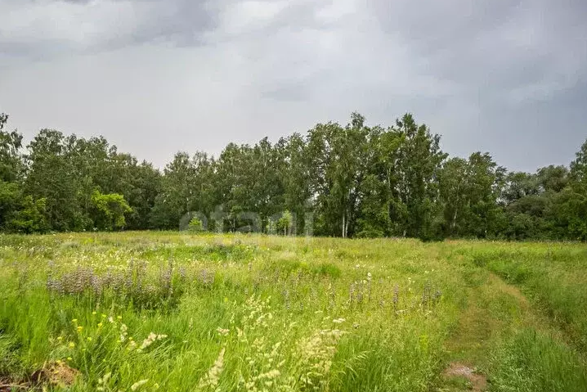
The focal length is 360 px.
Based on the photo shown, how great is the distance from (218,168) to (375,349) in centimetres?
6011

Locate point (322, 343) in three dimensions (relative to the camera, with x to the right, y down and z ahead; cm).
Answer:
(40, 213, 512)

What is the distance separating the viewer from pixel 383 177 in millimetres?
53099

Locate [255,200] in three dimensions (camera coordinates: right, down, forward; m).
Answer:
(-6.51, 0.80, 59.09)

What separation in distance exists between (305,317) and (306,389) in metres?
2.58

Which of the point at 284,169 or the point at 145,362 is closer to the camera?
the point at 145,362

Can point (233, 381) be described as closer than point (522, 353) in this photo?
Yes

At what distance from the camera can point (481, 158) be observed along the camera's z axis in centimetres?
6445

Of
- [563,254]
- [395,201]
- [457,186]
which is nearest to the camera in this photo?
[563,254]

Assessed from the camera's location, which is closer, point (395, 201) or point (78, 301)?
point (78, 301)

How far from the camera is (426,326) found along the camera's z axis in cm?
776

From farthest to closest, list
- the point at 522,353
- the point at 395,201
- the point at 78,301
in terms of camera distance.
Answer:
1. the point at 395,201
2. the point at 522,353
3. the point at 78,301

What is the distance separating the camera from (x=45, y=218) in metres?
45.1

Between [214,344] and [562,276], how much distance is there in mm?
15221

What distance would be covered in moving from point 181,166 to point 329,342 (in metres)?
68.1

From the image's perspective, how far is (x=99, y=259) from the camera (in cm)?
1042

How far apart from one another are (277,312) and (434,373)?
9.16 ft

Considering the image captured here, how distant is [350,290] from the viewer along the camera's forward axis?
9036mm

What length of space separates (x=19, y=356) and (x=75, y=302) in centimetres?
201

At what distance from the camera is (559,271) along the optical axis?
1622 centimetres

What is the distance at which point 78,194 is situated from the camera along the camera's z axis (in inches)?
2112

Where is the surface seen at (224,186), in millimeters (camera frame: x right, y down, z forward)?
(-12298, -1465, 62174)

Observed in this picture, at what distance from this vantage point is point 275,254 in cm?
1649
